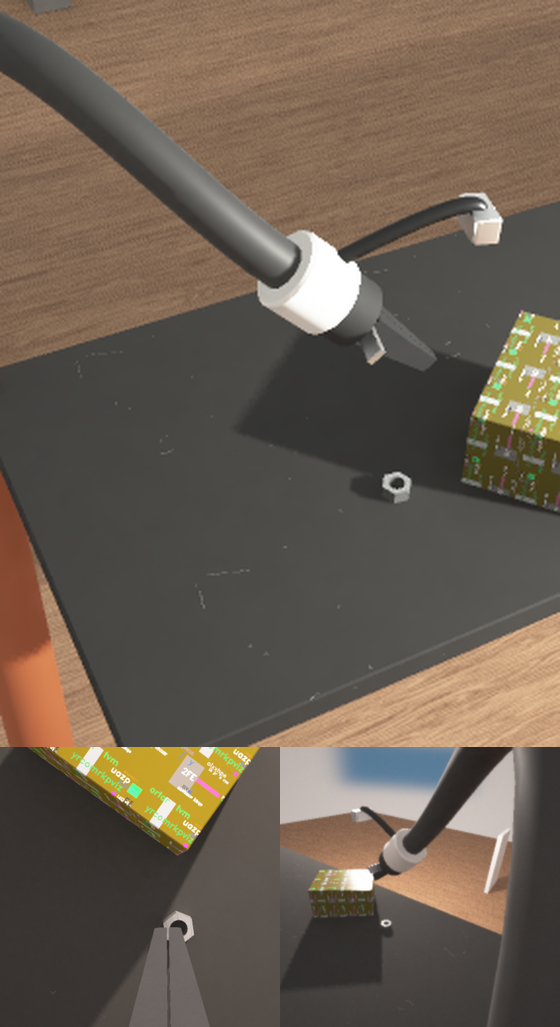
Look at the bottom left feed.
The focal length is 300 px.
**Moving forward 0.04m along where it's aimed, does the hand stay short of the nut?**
yes

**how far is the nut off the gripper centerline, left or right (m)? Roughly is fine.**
0.01m to the right, approximately.

